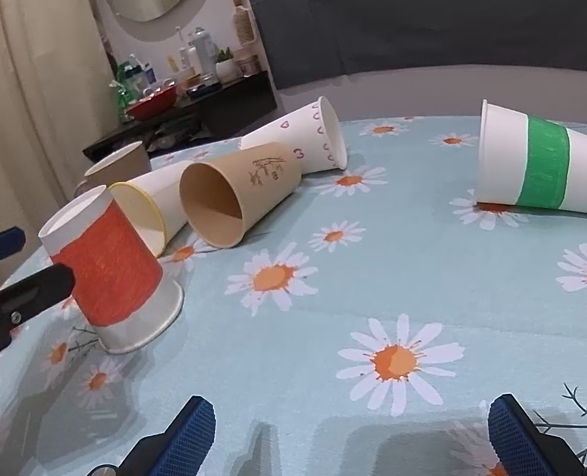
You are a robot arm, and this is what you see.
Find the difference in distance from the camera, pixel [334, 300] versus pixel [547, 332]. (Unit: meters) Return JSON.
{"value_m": 0.063}
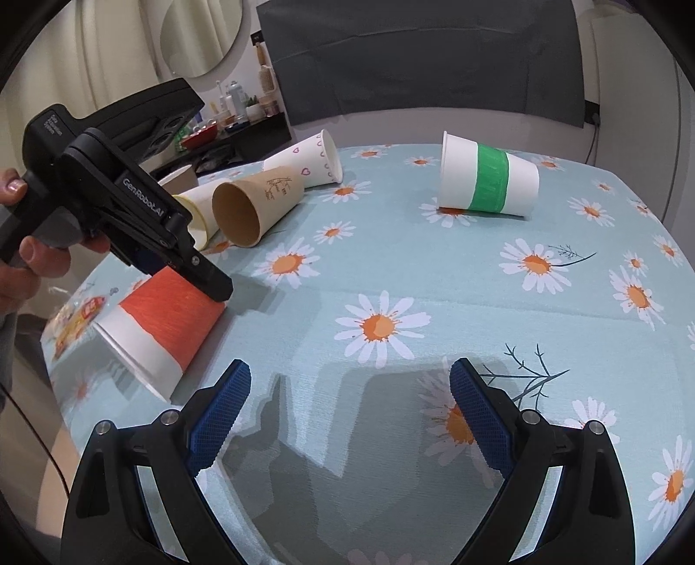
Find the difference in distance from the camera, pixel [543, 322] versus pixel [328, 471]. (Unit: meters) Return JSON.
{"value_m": 0.029}
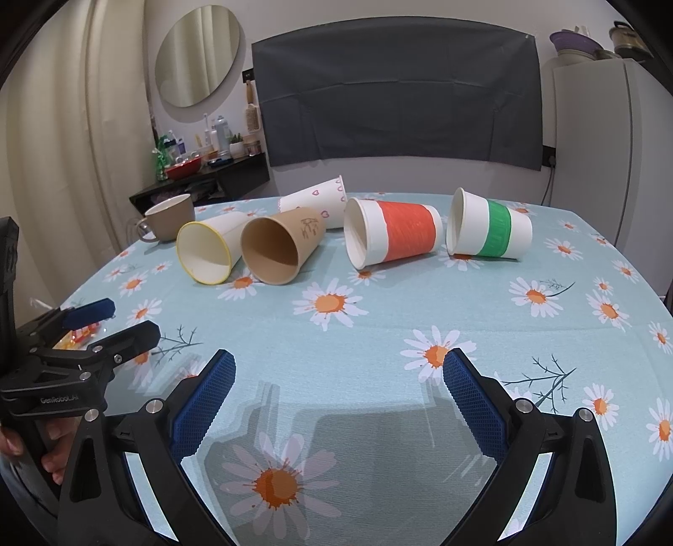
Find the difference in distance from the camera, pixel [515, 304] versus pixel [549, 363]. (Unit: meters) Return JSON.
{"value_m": 0.058}
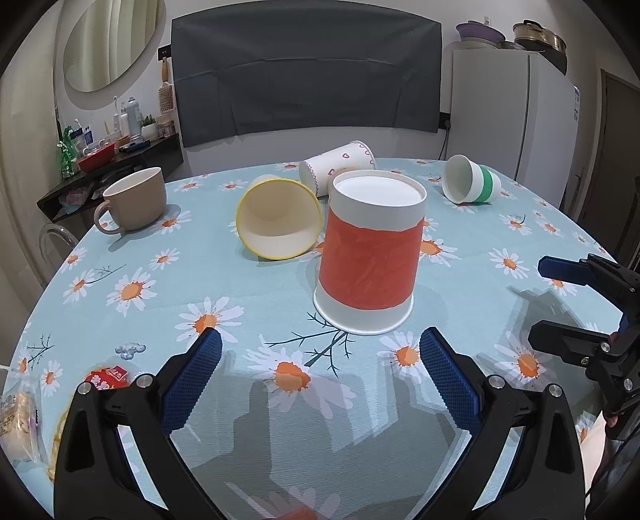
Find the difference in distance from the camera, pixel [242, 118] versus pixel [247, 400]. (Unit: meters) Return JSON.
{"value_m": 0.705}
